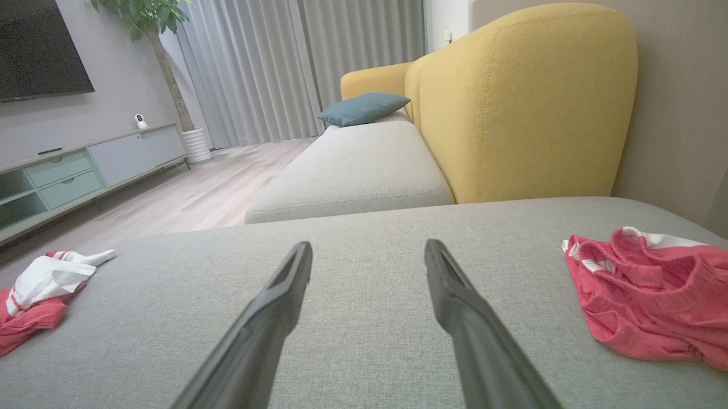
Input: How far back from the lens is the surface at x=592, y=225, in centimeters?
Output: around 38.2 cm
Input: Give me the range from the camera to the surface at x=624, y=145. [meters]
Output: around 0.550 m
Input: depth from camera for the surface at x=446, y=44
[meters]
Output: around 2.199 m
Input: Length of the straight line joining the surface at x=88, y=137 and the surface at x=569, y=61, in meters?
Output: around 3.322 m
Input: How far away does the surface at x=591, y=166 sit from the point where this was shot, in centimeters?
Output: around 55.6 cm
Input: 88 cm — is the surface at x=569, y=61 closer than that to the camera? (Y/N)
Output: Y
